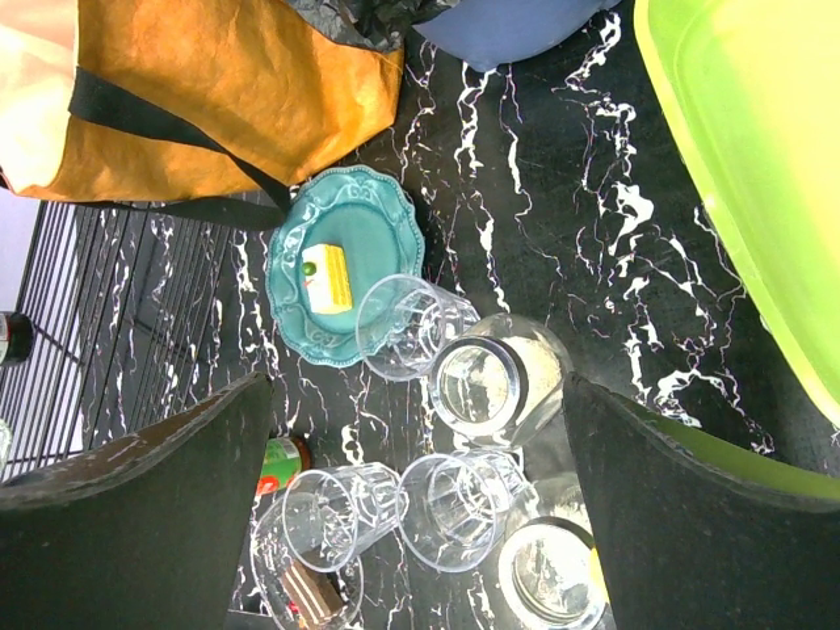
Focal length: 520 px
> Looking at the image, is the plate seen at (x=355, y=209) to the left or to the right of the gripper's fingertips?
left
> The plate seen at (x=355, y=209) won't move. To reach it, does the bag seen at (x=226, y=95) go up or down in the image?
down
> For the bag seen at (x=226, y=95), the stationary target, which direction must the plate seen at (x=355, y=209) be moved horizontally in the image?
left
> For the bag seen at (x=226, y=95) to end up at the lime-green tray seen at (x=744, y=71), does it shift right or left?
right
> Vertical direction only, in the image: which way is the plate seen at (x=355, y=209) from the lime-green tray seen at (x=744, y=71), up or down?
down
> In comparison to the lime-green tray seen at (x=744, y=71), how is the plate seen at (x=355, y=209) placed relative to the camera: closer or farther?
farther
